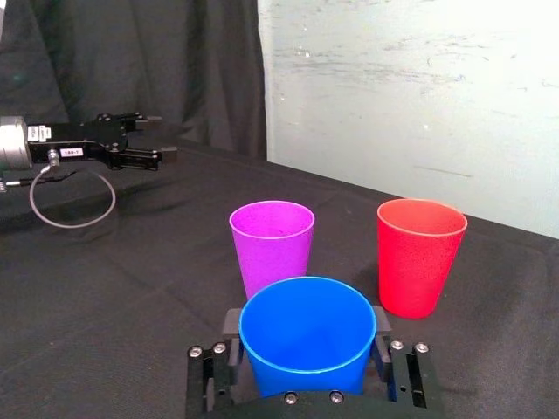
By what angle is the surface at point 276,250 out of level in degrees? 82
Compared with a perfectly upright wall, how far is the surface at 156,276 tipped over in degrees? 90
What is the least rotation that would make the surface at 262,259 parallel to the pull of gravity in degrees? 9
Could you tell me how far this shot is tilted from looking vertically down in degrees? 65
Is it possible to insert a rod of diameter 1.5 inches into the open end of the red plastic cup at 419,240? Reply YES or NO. YES
